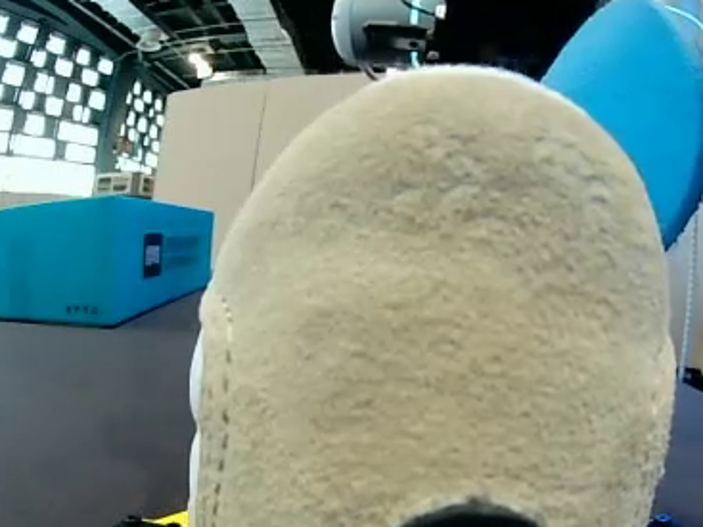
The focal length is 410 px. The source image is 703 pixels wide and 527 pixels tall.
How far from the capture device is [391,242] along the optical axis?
0.162ft

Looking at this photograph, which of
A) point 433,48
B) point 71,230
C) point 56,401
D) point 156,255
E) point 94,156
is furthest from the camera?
point 94,156

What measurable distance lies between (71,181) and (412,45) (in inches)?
264.33

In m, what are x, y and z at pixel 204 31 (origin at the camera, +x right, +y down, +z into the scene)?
(-2.327, -3.680, 5.253)

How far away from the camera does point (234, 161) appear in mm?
2464

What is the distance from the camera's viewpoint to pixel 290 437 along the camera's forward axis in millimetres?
44

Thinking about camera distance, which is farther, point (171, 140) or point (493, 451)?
point (171, 140)

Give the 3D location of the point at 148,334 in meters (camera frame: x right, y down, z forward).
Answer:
(-0.209, 0.062, 0.373)

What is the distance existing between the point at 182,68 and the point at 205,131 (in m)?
4.401

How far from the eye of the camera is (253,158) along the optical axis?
2.435 metres

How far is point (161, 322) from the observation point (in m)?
0.422

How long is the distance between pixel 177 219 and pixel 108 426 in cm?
42.4

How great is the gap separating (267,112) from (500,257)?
2602mm

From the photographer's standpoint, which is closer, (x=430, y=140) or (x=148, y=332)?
(x=430, y=140)

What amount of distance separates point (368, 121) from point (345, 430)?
3.9 centimetres

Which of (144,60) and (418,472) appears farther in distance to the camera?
(144,60)

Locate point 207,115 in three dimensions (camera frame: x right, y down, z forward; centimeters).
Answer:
(-96.6, -101.9, 248.7)

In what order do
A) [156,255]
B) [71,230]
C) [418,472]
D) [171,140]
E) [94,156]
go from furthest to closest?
[94,156]
[171,140]
[156,255]
[71,230]
[418,472]

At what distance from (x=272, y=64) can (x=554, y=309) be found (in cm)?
656.3

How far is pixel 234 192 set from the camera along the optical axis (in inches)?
97.49

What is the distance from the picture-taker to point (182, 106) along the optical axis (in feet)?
8.289

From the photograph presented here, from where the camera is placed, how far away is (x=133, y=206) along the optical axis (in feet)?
1.367

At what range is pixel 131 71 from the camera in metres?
5.490
